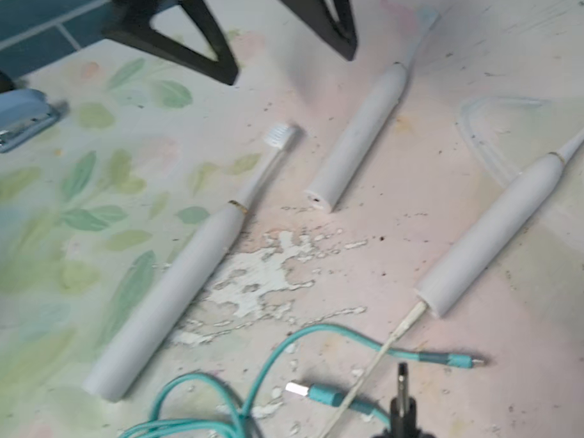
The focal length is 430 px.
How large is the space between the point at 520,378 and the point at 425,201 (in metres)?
0.13

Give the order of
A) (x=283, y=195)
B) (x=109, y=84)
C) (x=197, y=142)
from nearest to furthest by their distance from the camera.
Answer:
1. (x=283, y=195)
2. (x=197, y=142)
3. (x=109, y=84)

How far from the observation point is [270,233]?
0.34m

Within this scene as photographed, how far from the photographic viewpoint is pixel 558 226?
0.26 metres

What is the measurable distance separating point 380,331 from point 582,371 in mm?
121

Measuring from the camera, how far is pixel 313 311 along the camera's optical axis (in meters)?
0.29

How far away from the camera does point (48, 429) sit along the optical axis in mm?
315

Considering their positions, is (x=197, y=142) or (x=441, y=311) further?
(x=197, y=142)

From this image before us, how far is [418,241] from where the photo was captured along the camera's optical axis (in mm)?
292

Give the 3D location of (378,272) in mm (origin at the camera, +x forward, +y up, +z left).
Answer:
(290, -35, -61)

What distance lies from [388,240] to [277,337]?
96 millimetres

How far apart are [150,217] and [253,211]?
8.5cm

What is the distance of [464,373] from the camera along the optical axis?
241 millimetres

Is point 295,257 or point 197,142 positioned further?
point 197,142

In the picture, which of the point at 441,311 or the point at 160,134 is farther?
the point at 160,134

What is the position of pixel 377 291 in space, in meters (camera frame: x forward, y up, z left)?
(0.285, -0.045, -0.059)

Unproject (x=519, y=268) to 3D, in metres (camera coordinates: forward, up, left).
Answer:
(0.258, -0.031, -0.149)

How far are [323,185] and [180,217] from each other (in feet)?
0.40

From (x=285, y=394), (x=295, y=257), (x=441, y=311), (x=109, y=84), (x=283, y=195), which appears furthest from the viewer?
(x=109, y=84)

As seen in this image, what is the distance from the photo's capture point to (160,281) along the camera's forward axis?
1.069 feet

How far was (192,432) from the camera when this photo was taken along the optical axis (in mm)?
282

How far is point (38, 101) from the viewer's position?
452 mm

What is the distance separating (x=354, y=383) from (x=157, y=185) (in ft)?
0.77
